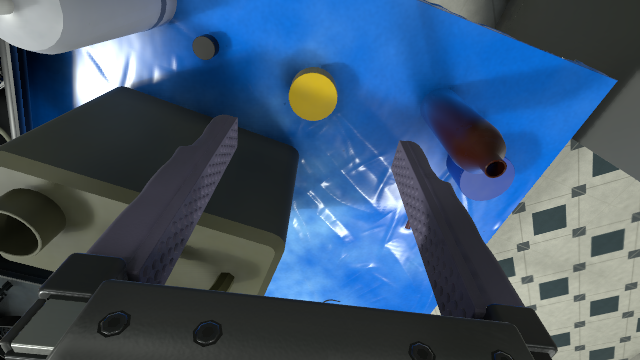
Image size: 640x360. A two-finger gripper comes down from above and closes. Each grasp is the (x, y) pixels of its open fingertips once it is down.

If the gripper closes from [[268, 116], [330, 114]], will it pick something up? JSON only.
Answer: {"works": false, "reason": "blocked"}

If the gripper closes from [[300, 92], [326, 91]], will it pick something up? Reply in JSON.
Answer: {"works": false, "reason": "too_narrow"}

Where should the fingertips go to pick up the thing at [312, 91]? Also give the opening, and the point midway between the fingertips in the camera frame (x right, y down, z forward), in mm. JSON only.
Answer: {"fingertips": [[281, 87], [344, 96]], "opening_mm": 76, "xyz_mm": [-8, -106, 390]}

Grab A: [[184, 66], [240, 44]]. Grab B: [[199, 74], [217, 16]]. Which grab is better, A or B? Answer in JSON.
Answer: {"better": "B", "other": "blocked"}

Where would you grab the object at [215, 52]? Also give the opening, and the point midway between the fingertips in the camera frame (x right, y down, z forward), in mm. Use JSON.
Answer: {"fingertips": [[195, 64], [221, 26]], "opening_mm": 55, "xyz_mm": [-127, -151, 368]}

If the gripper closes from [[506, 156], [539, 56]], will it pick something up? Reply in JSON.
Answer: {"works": false, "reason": "slips"}

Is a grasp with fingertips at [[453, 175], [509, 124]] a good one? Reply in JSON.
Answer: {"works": true}

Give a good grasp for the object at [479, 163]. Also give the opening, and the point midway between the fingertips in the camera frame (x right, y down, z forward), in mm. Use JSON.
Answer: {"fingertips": [[441, 155], [517, 146]], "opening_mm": 66, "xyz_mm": [143, -26, 291]}

